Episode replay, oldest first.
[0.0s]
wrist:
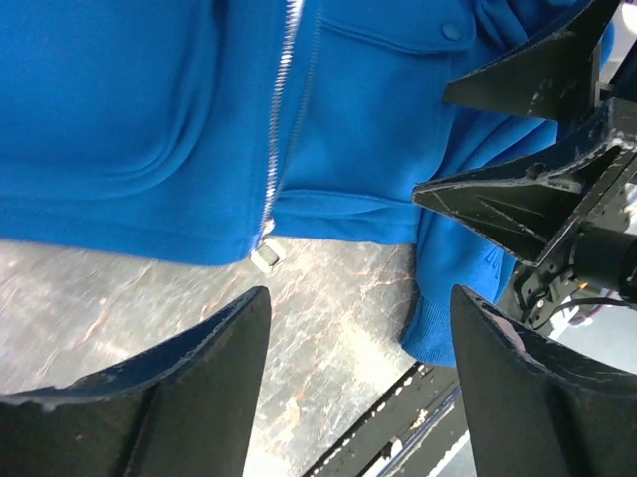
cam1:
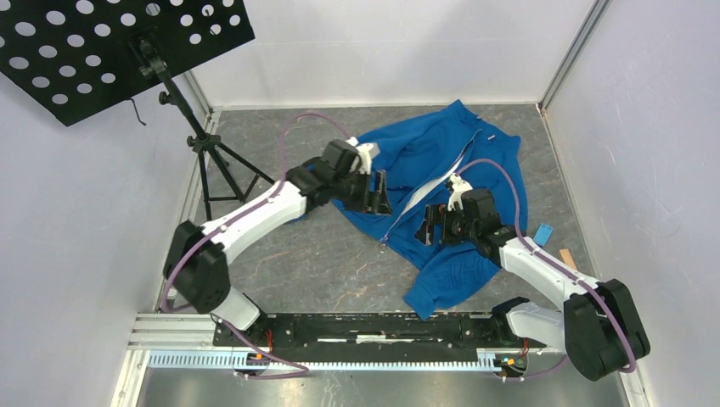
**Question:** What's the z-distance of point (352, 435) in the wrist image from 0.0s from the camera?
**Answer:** 36.3 centimetres

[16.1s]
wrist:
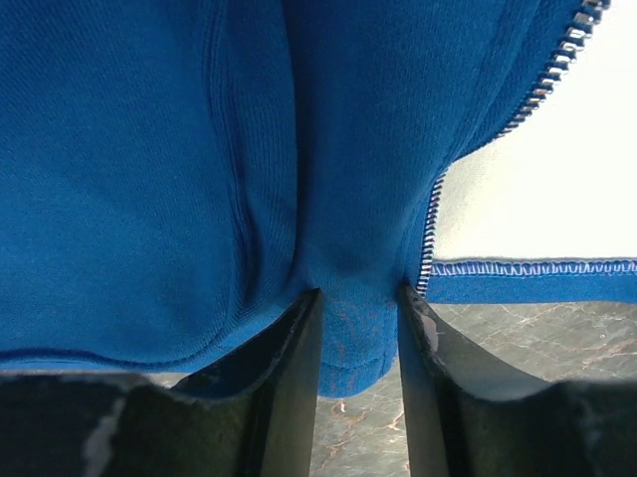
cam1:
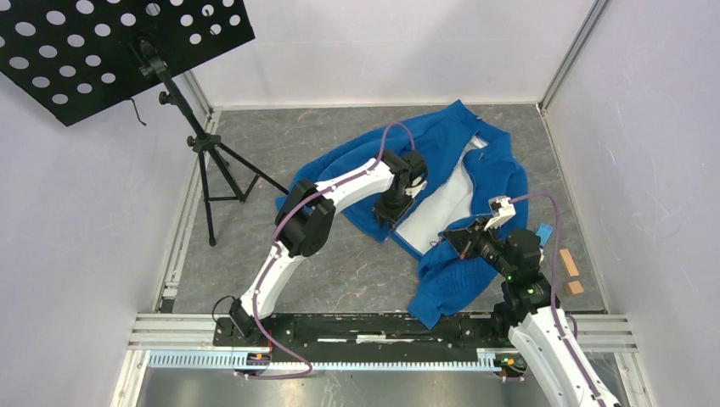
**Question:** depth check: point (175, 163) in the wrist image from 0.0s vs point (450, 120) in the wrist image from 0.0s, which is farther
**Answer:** Point (450, 120) in the wrist image from 0.0s

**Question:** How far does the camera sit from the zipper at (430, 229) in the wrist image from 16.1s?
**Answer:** 12.4 centimetres

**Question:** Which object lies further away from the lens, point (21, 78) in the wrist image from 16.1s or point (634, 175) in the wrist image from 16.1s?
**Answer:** Point (634, 175) in the wrist image from 16.1s

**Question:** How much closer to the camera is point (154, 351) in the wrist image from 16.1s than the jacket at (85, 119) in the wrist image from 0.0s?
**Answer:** 7.2 centimetres

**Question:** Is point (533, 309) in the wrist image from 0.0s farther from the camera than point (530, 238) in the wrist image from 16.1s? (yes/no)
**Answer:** Yes

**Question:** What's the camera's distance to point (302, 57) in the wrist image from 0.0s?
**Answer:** 24.9 centimetres

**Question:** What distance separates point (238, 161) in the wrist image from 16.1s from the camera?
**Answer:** 10.2 centimetres

